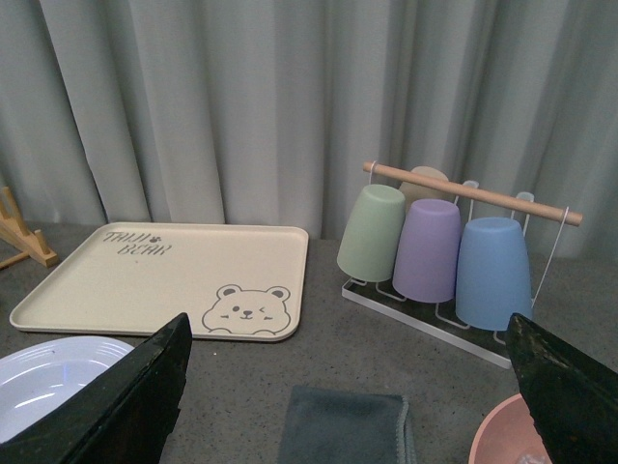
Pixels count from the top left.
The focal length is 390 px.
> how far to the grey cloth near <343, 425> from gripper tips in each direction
Right 2.4 centimeters, down 27.1 centimeters, forward 15.1 centimeters
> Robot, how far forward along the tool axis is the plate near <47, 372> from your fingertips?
20.3 centimeters
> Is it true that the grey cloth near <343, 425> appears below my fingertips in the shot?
Yes
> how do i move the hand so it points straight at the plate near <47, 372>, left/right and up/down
Left 28.9 centimeters, down 26.0 centimeters
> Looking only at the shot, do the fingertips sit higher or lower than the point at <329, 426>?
Higher
